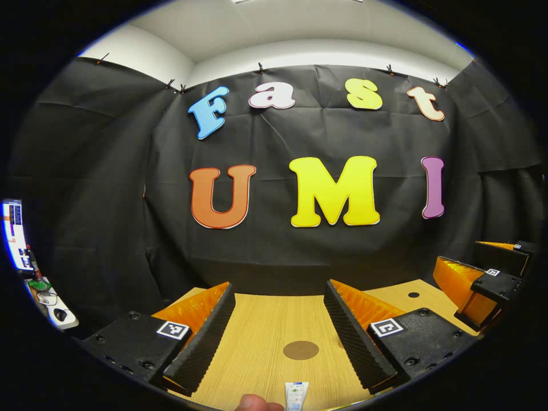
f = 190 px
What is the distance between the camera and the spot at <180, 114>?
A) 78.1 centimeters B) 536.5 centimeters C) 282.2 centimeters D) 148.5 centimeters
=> A
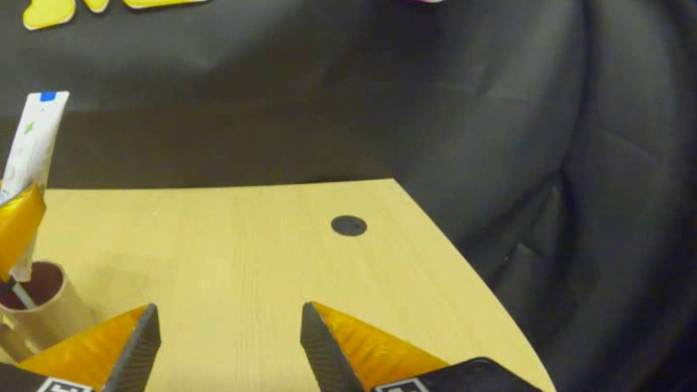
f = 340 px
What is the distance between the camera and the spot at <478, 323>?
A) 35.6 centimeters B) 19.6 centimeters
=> A
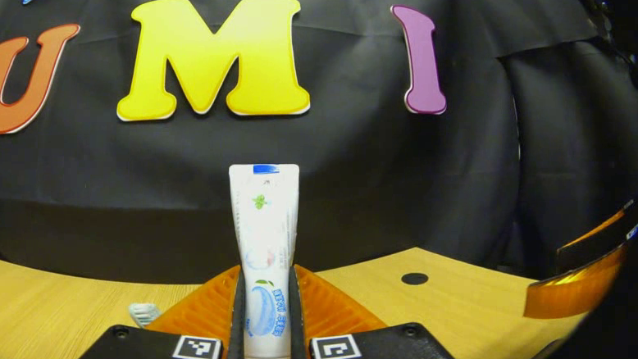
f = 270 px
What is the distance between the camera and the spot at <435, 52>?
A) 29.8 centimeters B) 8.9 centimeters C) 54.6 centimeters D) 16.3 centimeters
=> C
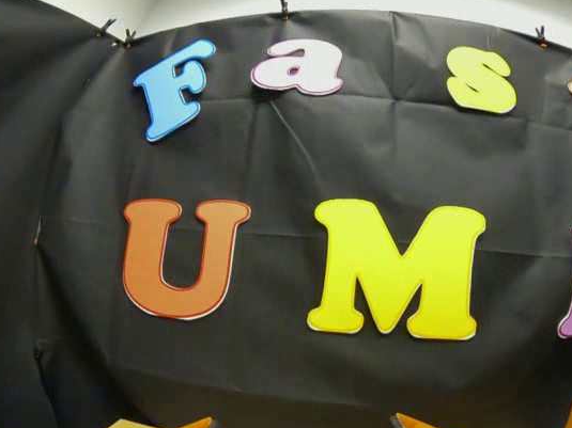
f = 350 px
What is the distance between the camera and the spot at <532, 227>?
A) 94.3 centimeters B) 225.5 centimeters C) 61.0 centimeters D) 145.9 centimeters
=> C
